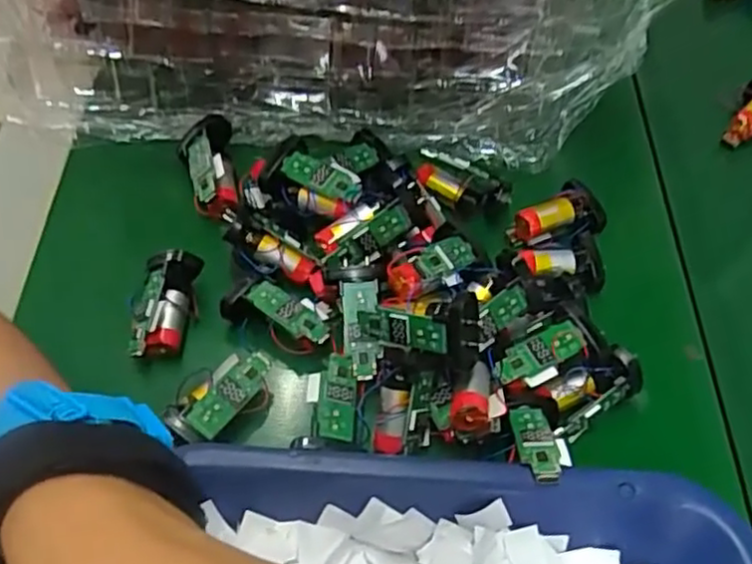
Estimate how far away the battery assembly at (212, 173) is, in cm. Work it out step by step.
Opposite edges: (208, 114), (220, 219)
Real size ≈ 5.6 cm
Apparent size = sqrt((220 - 208)^2 + (219 - 114)^2) = 106 px
Focal length ≈ 690 px
Depth = focal length * real size / apparent size = 690 * 5.6 / 106 = 36.5 cm
